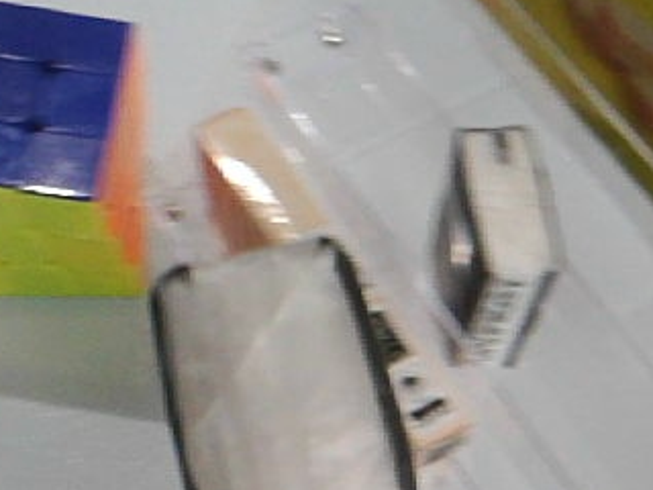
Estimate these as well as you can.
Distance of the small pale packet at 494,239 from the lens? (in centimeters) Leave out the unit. 30.8
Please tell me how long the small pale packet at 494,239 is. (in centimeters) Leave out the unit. 8.0
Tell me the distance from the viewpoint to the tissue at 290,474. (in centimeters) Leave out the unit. 9.3
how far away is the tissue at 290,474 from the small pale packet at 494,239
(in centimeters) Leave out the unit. 22.8
